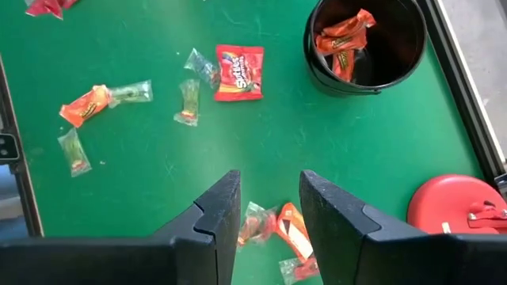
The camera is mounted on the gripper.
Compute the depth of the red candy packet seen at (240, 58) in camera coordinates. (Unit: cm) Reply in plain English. Looking through the camera, the red candy packet seen at (240, 58) is about 42.6 centimeters away.
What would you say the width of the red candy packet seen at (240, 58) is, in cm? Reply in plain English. To fit around the red candy packet seen at (240, 58), the fingers should spread 6.6 centimeters.
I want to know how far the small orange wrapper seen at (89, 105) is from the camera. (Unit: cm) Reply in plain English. Looking through the camera, the small orange wrapper seen at (89, 105) is about 41.8 centimeters away.
